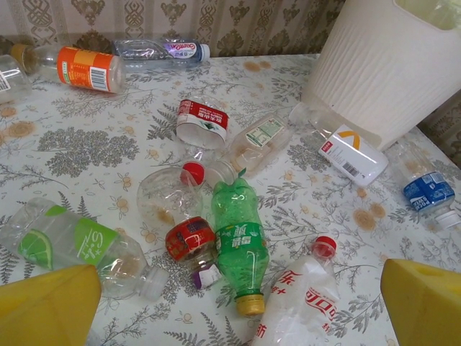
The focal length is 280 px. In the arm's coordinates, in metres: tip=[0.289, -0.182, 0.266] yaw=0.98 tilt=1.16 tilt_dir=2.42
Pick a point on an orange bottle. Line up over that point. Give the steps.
Orange bottle: at (86, 69)
Spot straight below the gripper: below the picture
Gap right in the picture ≈ -0.179 m
Gap up in the picture ≈ 0.357 m
Picture right, in the arm's axes = (cos(yaw), sin(yaw)) = (cos(0.98), sin(0.98)) = (0.557, 0.830)
Picture up, in the arm's axes = (-sin(yaw), cos(yaw)) = (-0.830, 0.557)
Move = gap right · picture right + gap up · picture up = -0.179 · (0.557, 0.830) + 0.357 · (-0.830, 0.557) = (-0.396, 0.050) m
New position = tip + move = (0.289, -0.182) + (-0.396, 0.050) = (-0.107, -0.132) m
Distance to move = √((-0.396)² + 0.050²) = 0.399 m
Lined up before the move (within 0.02 m)? 0.399 ≥ 0.02, so no
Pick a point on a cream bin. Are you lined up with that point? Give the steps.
Cream bin: at (389, 65)
Spot straight below the gripper: below the picture
Gap right in the picture ≈ 0.257 m
Gap up in the picture ≈ 0.349 m
Picture right, in the arm's axes = (cos(yaw), sin(yaw)) = (cos(0.98), sin(0.98)) = (0.557, 0.830)
Picture up, in the arm's axes = (-sin(yaw), cos(yaw)) = (-0.830, 0.557)
Move = gap right · picture right + gap up · picture up = 0.257 · (0.557, 0.830) + 0.349 · (-0.830, 0.557) = (-0.147, 0.408) m
New position = tip + move = (0.289, -0.182) + (-0.147, 0.408) = (0.142, 0.226) m
Distance to move = √((-0.147)² + 0.408²) = 0.434 m
Lined up (within 0.02 m)? 0.434 ≥ 0.02, so no
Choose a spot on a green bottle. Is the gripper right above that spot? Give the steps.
Green bottle: at (242, 242)
Spot straight below the gripper: below the picture
Gap right in the picture ≈ 0.058 m
Gap up in the picture ≈ 0.105 m
Picture right, in the arm's axes = (cos(yaw), sin(yaw)) = (cos(0.98), sin(0.98)) = (0.557, 0.830)
Picture up, in the arm's axes = (-sin(yaw), cos(yaw)) = (-0.830, 0.557)
Move = gap right · picture right + gap up · picture up = 0.058 · (0.557, 0.830) + 0.105 · (-0.830, 0.557) = (-0.055, 0.107) m
New position = tip + move = (0.289, -0.182) + (-0.055, 0.107) = (0.234, -0.075) m
Distance to move = √((-0.055)² + 0.107²) = 0.120 m
Lined up (within 0.02 m)? 0.120 ≥ 0.02, so no
